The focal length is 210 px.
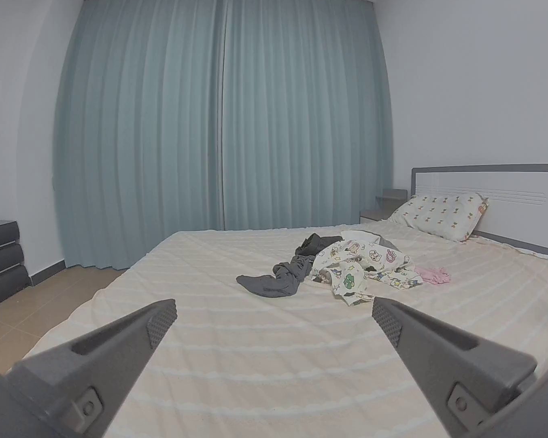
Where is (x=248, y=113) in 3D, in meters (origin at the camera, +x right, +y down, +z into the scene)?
(-0.215, -0.875, 1.605)

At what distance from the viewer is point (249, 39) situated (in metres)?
1.476

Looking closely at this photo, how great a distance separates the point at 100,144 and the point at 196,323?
1.842m

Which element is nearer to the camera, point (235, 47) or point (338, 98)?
point (235, 47)

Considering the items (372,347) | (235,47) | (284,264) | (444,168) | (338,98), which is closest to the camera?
(372,347)

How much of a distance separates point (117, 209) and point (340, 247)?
1.798m

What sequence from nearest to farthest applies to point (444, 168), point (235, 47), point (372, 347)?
point (372, 347), point (444, 168), point (235, 47)

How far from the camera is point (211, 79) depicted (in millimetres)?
1500

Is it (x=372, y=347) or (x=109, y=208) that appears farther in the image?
(x=109, y=208)

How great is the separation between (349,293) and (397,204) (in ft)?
4.963

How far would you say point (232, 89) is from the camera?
1.543 m

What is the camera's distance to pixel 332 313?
21.08 inches

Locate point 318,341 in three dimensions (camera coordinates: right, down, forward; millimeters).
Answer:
(99, 278, 438)

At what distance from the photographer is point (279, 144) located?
1702mm

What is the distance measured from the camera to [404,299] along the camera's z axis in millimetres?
548

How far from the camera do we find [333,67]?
1649mm

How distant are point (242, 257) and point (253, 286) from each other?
303 mm

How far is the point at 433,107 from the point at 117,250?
297.4 centimetres

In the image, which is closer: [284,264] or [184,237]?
[284,264]

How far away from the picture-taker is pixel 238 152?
1.647 metres

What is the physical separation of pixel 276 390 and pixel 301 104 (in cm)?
189.1

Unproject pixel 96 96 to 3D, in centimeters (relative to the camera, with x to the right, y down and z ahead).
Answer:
(-160.4, -105.8, 132.5)

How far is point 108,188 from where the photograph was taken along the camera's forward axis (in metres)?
1.514
